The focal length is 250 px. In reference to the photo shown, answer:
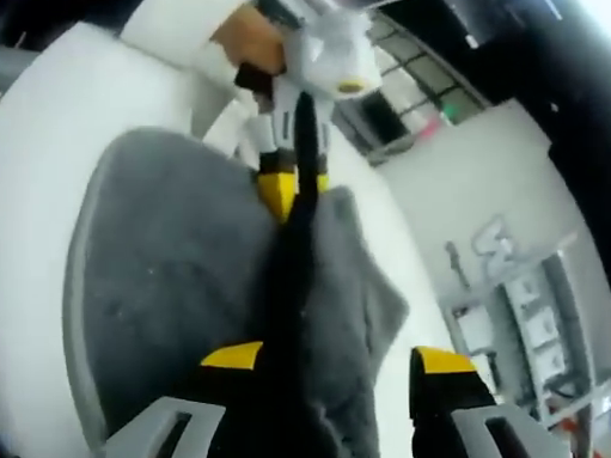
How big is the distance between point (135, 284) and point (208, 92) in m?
0.226

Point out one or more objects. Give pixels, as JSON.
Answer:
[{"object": "pale curved sweep", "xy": [18, 221]}]

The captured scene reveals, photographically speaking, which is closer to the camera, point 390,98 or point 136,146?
point 136,146

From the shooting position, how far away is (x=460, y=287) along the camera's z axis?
220.7cm

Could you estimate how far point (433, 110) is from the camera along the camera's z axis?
3.156 m

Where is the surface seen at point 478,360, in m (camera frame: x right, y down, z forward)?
(1.531, 1.204, 1.669)

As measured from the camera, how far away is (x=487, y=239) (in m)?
2.134

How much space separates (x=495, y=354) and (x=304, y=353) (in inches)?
112.42

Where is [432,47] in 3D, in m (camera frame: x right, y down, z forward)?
(2.099, -3.223, 3.178)

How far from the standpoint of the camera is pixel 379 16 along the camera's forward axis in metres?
3.939

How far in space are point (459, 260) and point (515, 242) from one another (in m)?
0.670

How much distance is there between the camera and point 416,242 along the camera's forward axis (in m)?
2.558

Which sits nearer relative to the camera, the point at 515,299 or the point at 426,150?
the point at 515,299

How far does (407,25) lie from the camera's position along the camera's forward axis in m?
3.498

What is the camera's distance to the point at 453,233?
2347 mm

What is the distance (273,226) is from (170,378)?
138 mm

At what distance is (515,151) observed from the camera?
6.424 ft
